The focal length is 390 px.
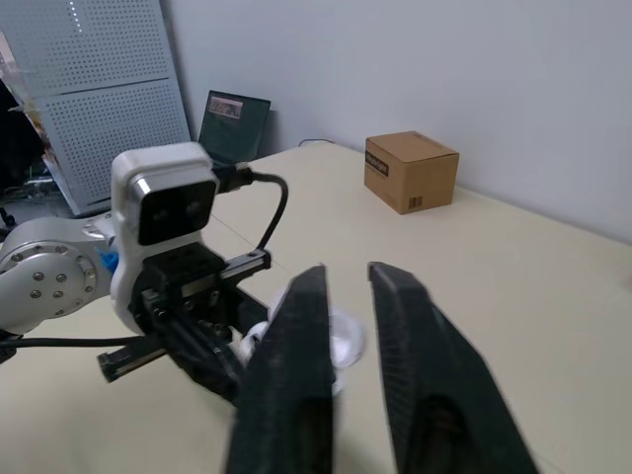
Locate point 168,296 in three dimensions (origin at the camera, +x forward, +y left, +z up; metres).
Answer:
(0.208, 0.081, -0.031)

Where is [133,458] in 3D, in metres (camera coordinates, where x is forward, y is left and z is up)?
(0.313, 0.151, -0.180)

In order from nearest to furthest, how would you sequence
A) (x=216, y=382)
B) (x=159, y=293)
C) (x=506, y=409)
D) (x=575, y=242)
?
(x=506, y=409)
(x=216, y=382)
(x=159, y=293)
(x=575, y=242)

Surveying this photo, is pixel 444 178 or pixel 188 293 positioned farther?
pixel 444 178

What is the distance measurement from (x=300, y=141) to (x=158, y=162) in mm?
902

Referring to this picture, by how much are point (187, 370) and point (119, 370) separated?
0.040m

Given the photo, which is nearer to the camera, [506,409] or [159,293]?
[506,409]

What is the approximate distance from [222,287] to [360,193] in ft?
1.771

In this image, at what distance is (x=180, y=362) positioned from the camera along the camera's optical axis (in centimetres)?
18.3

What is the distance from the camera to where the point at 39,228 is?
25.0 centimetres

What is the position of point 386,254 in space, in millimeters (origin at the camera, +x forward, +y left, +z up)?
(570, -101, -23)

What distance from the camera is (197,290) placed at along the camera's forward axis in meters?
0.221

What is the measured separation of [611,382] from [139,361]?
0.421 meters

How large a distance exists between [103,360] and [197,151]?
119 mm

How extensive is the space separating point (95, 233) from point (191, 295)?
9.7cm

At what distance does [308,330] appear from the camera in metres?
0.069

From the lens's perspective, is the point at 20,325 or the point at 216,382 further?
the point at 20,325

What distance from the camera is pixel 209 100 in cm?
132.9

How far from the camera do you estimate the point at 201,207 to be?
221mm

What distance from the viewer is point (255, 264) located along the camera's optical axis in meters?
0.263

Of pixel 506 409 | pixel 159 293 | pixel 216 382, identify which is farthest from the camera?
pixel 159 293

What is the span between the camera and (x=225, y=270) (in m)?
0.237

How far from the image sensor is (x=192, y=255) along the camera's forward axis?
0.760ft
